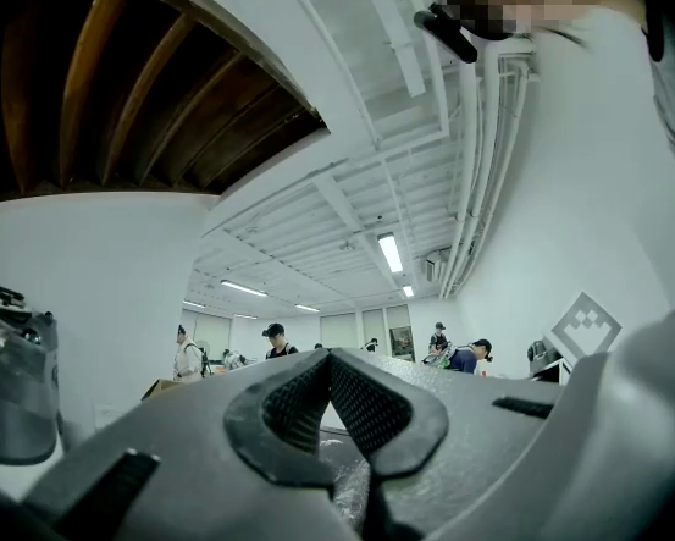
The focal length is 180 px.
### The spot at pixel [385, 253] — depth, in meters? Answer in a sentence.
The picture puts the spot at pixel [385, 253] at a depth of 2.39m.

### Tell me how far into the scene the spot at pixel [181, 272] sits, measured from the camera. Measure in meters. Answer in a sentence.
The camera's distance to the spot at pixel [181, 272] comes out to 1.33m.

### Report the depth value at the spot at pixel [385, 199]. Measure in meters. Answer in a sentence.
Measured from the camera, the spot at pixel [385, 199] is 2.00m away.

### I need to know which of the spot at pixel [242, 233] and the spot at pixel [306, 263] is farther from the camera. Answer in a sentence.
Ranking the spot at pixel [242, 233] and the spot at pixel [306, 263] by depth, the farther comes out as the spot at pixel [306, 263].

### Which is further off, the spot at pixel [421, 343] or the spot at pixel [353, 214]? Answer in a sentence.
Looking at the spot at pixel [421, 343] and the spot at pixel [353, 214], the one further back is the spot at pixel [421, 343].

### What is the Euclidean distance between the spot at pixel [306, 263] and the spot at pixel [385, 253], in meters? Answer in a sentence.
In the real scene, the spot at pixel [306, 263] and the spot at pixel [385, 253] are separated by 1.55m, point to point.

